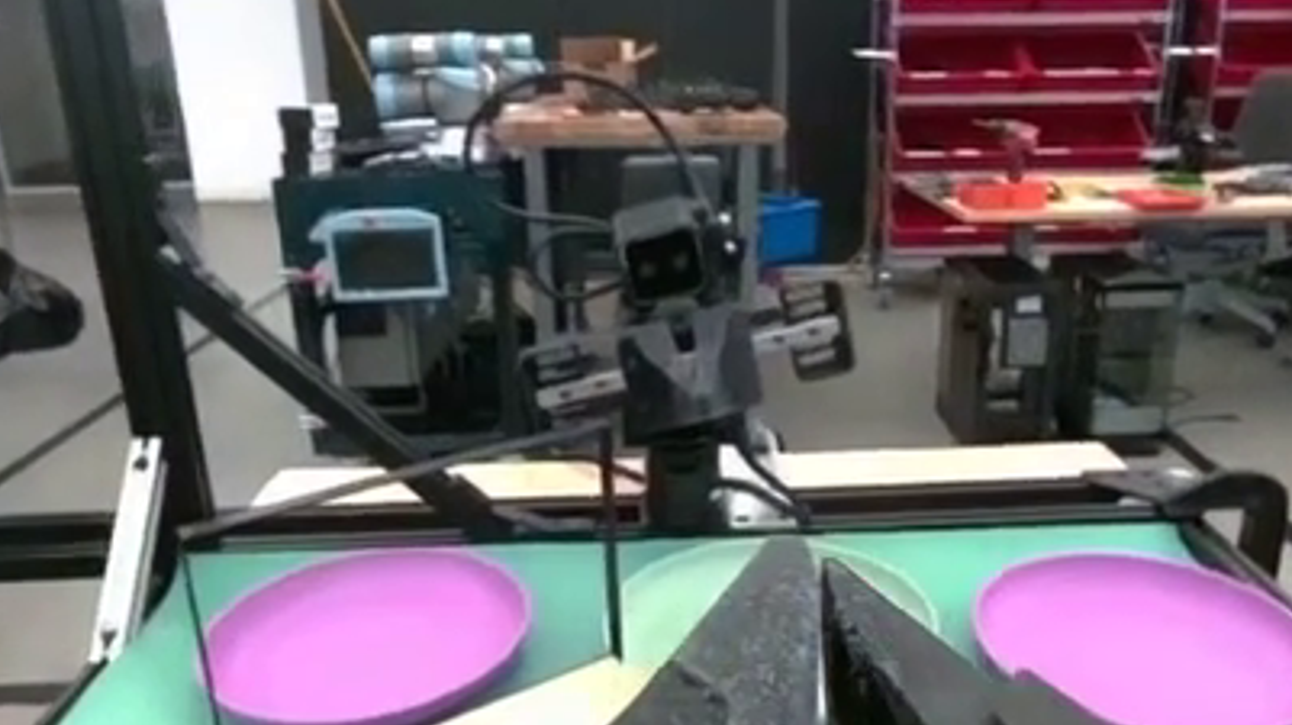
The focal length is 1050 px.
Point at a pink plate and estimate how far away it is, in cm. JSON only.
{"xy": [359, 646], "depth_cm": 62.6}
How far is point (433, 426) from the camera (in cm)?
288.5
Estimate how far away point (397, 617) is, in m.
0.654
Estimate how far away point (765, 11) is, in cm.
436.4
